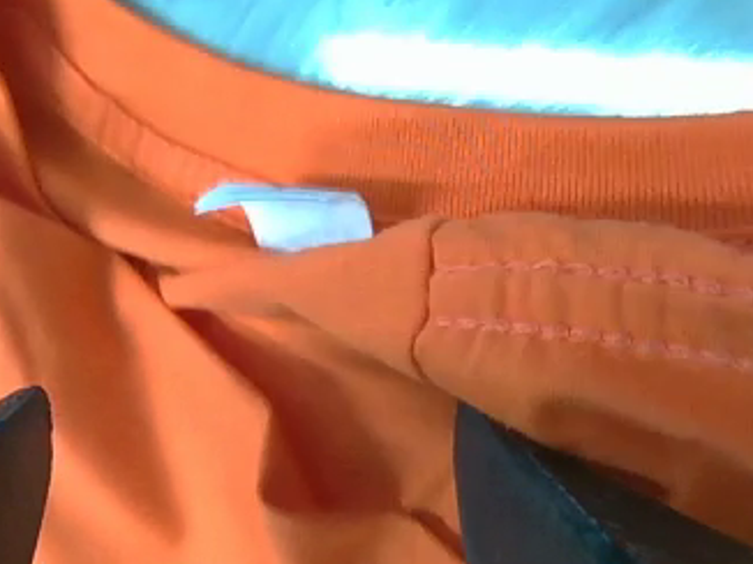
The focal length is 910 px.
**Question:** How far do the arm's fingertips sit from the orange cloth near 742,308? Reply in plain English.
**Answer:** Straight-line range from the fingertips to the orange cloth near 742,308: 75 millimetres.

**Question:** How far left or right should I steer the arm to line up with the small white tag near 292,220? Use a full sentence.
**Answer:** To be in line with the small white tag near 292,220, the fingertips should slide 7 millimetres to the right.

**Question:** How much more forward travel do the fingers need to be level with the small white tag near 292,220? Use a full sentence.
**Answer:** In the pointing direction, the distance still to close between the jaws and the small white tag near 292,220 is 22 millimetres.

